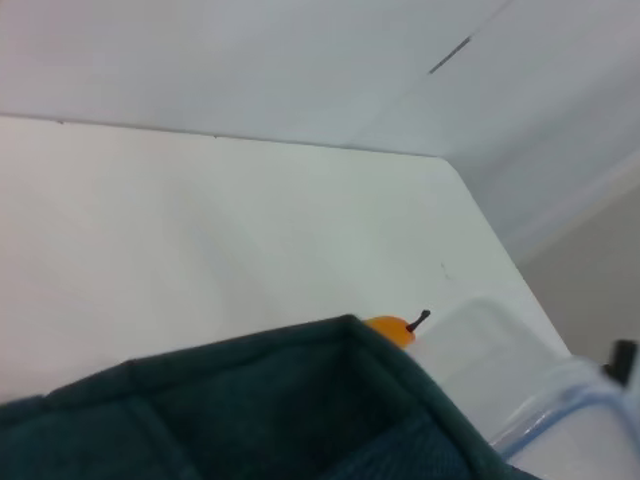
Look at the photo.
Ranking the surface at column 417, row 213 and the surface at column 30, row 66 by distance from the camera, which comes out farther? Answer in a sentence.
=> Looking at the surface at column 417, row 213 and the surface at column 30, row 66, the one further back is the surface at column 417, row 213.
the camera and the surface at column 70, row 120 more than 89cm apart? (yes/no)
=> No
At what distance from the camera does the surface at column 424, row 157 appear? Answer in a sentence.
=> The surface at column 424, row 157 lies at roughly 86.7cm from the camera.
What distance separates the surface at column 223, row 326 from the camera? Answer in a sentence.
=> In camera coordinates, the surface at column 223, row 326 has a depth of 50.1cm.
